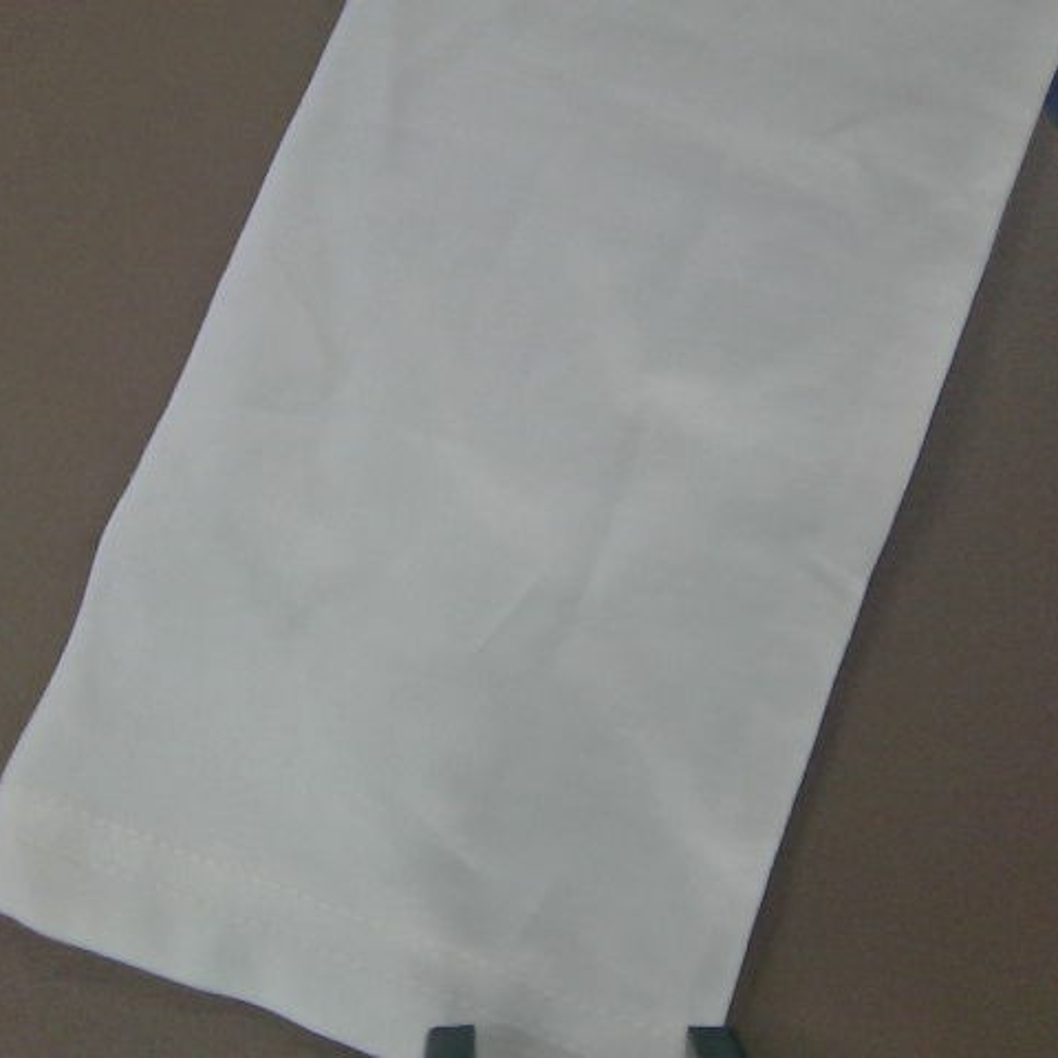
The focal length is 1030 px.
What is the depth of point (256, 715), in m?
0.171
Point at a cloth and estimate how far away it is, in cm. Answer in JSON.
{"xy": [424, 726], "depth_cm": 16.9}
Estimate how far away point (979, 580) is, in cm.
17.1
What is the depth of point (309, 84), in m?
0.199
